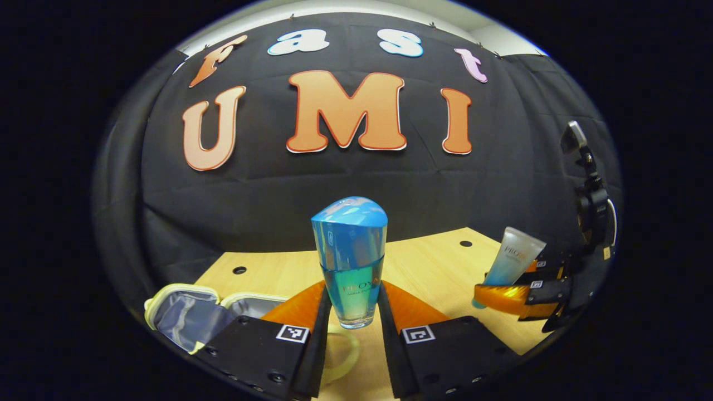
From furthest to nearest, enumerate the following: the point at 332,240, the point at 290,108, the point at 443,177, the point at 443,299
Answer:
the point at 443,177
the point at 290,108
the point at 443,299
the point at 332,240

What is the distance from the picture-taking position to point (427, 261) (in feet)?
1.757

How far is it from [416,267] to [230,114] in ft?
2.776

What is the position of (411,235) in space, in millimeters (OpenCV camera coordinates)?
(233, 151, 706)

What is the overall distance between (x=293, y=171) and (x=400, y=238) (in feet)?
1.639

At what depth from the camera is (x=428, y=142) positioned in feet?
1.878

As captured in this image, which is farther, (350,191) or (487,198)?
(487,198)

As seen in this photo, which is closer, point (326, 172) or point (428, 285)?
point (428, 285)

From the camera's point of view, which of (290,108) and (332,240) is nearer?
(332,240)

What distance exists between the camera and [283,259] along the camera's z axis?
0.598 m

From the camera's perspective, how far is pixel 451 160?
0.617 metres

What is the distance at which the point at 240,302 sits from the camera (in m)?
0.289

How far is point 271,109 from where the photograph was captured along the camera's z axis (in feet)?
1.471

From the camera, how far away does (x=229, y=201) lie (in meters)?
0.521

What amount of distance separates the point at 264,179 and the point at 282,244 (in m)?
0.286

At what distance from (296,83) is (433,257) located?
32.04 inches

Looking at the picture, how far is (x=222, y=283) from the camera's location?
40.8 centimetres

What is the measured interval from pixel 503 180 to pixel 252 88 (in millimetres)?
1220

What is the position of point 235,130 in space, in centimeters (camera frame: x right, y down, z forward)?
(-39.6, -27.7, 44.1)

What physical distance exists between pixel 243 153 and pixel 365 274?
0.582m

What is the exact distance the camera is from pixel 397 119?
531 millimetres

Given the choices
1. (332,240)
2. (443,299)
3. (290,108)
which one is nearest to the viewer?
(332,240)

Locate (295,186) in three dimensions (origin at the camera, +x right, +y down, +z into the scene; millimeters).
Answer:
(-198, -64, 556)
